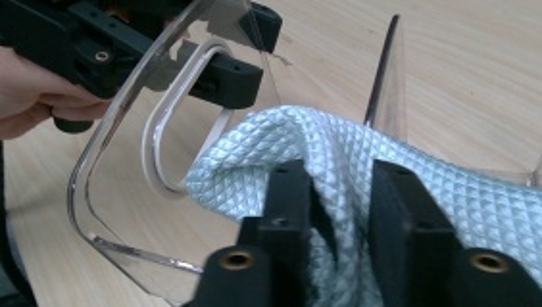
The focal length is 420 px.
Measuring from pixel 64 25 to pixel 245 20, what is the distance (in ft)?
0.282

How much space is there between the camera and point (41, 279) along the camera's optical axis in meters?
0.292

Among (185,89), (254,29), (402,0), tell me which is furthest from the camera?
(402,0)

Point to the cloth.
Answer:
[506, 229]

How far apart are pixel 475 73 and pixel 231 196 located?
0.276m

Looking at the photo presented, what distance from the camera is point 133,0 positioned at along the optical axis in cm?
22.9

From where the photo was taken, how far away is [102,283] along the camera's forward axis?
278 millimetres

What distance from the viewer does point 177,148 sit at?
0.346 m

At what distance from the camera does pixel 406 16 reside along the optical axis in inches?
15.57

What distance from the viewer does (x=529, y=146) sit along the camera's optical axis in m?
0.266

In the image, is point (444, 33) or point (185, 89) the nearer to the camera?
point (185, 89)

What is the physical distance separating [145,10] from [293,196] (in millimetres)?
190

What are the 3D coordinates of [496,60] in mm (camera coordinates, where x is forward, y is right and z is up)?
(327, 183, 75)

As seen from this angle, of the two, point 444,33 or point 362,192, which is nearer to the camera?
point 362,192

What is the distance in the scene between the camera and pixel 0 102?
0.222m

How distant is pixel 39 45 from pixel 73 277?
0.166 m

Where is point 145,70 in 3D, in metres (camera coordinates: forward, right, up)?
(0.173, -0.050, 0.034)

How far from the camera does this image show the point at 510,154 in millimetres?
266
